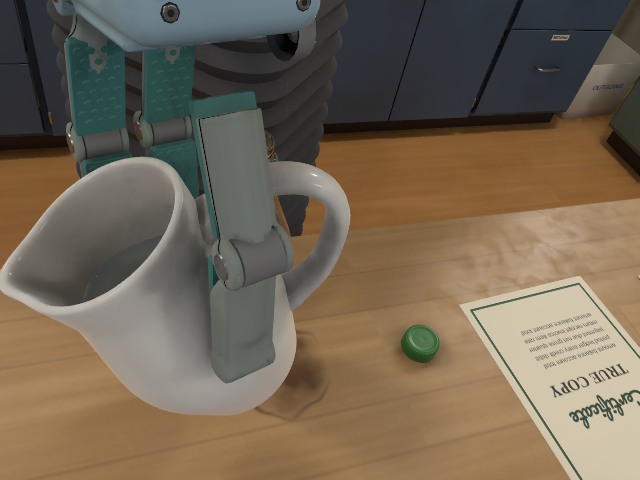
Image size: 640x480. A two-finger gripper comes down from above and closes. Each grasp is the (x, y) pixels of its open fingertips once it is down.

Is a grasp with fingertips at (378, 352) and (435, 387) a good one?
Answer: No

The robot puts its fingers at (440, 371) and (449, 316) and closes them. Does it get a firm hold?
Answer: No

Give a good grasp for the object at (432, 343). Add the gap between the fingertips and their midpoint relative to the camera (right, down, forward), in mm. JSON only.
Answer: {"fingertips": [[391, 330], [447, 361]], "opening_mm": 53, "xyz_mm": [85, 91, 485]}

